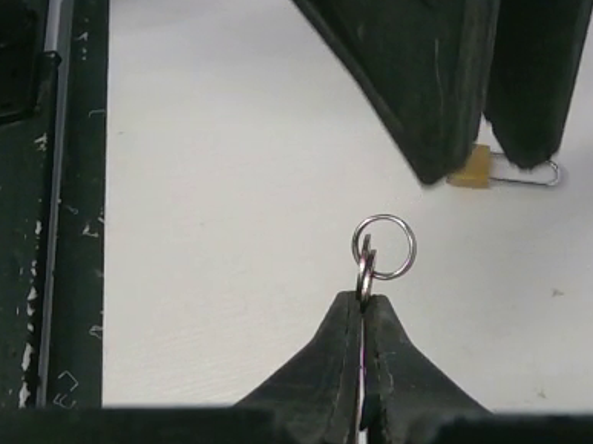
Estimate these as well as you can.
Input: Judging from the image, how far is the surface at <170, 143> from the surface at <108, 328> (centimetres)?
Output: 14.1 centimetres.
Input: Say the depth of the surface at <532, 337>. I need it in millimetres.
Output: 319 millimetres.
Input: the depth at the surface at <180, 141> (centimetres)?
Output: 44.3 centimetres.
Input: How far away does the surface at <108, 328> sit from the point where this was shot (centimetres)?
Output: 37.4 centimetres.
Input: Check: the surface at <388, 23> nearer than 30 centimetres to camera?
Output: Yes.
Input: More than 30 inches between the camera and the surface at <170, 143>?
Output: No.
